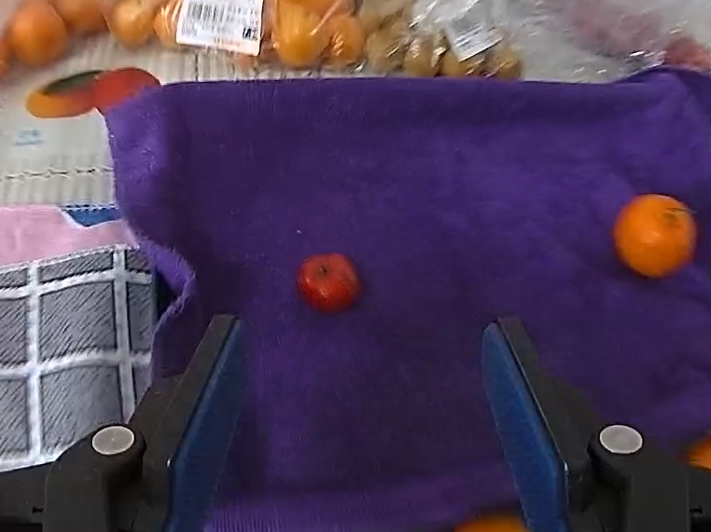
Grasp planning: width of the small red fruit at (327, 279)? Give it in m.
0.02 meters
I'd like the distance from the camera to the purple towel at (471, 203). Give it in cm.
29 centimeters
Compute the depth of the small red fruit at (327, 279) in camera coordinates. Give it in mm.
228 millimeters
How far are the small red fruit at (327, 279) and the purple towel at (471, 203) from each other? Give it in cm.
10 centimeters
